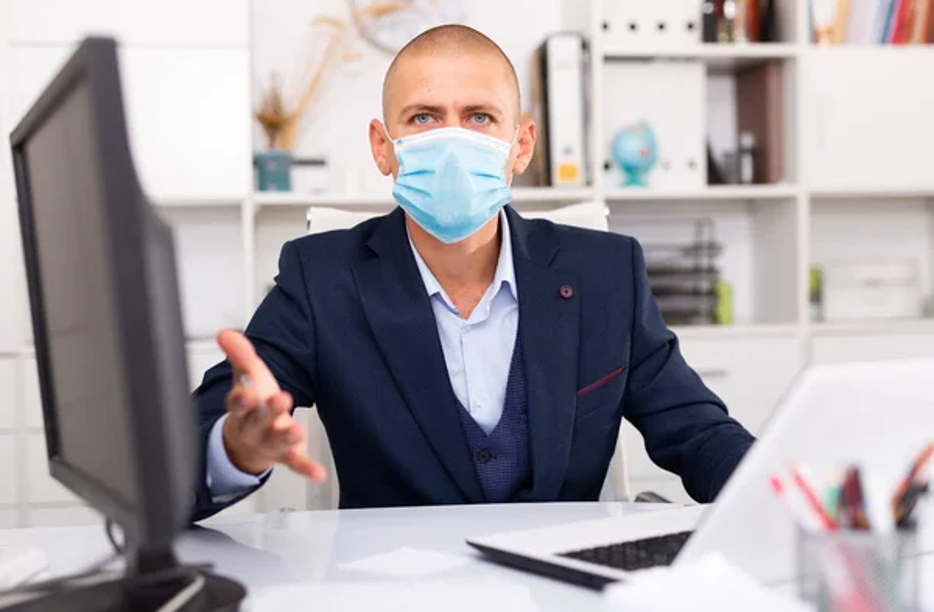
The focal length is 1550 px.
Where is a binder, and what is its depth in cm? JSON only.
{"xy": [561, 109], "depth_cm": 333.0}
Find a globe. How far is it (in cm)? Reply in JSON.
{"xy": [635, 153], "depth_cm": 336.0}
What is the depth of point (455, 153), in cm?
219.0
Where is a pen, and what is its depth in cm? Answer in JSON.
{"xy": [911, 478], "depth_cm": 129.0}
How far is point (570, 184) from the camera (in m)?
3.372
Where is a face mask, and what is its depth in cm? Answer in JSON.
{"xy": [452, 179], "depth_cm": 217.3}
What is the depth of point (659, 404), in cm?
210.1
